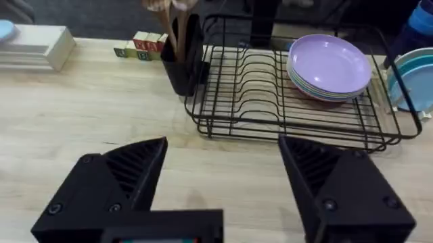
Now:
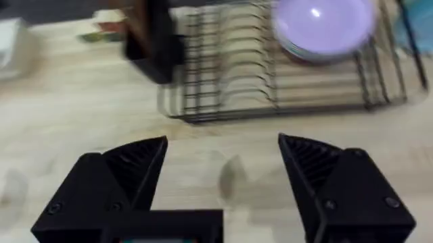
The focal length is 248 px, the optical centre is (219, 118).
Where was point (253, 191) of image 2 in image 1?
[257, 207]
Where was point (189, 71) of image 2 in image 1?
[209, 92]
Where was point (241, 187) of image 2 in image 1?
[245, 201]
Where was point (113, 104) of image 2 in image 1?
[132, 108]
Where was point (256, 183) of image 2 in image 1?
[261, 200]
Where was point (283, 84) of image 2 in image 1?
[290, 114]
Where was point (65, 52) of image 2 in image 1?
[98, 60]
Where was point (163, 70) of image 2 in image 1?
[188, 80]
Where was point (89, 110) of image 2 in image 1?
[108, 110]
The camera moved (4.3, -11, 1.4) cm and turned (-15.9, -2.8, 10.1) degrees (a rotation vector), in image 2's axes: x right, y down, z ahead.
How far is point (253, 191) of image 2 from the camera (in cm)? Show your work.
Match in image 1: (257, 207)
Lens distortion: small
Without the rotation = (257, 207) rotated by (15.9, 2.8, -10.1) degrees = (276, 127)
Disparity in y = 127 - 191 = -64 px
Pixels from centre = 127 - 118 = 9 px
Depth = (focal length × move down - pixels from centre × move ahead) / disparity = (248 × (-11) - 9 × 1.4) / (-64) = (-2728 - 12.6) / (-64) = -2740.6 / (-64) = 42.8 cm
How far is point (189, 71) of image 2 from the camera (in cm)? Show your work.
Match in image 1: (209, 92)
Lens distortion: small
Without the rotation = (209, 92) rotated by (15.9, 2.8, -10.1) degrees = (210, 20)
Disparity in y = 20 - 71 = -51 px
Pixels from centre = 20 - 118 = -98 px
Depth = (focal length × move down - pixels from centre × move ahead) / disparity = (248 × (-11) - (-98) × 1.4) / (-51) = (-2728 - (-137.2)) / (-51) = -2590.8 / (-51) = 50.8 cm
